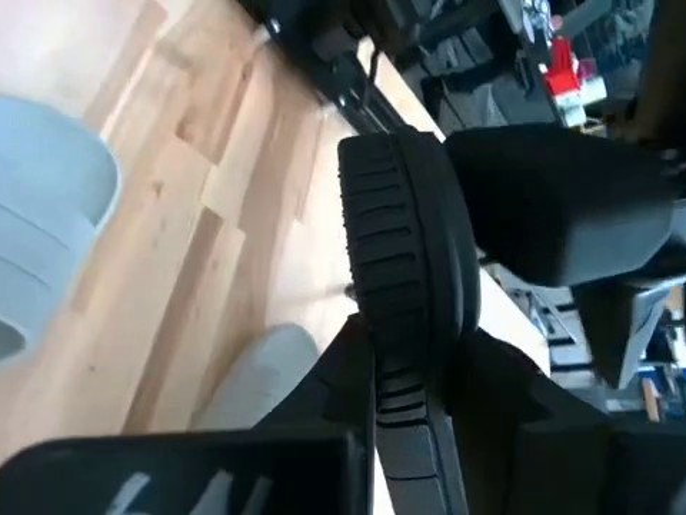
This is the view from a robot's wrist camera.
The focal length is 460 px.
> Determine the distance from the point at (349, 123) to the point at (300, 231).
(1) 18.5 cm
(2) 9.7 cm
(1)
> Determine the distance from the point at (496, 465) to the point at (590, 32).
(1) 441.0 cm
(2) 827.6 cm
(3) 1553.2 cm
(1)
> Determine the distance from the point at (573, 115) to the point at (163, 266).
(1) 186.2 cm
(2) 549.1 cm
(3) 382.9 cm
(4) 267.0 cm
(4)
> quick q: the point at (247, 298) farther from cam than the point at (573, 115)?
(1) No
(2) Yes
(1)
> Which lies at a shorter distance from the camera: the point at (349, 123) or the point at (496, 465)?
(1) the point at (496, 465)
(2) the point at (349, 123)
(1)
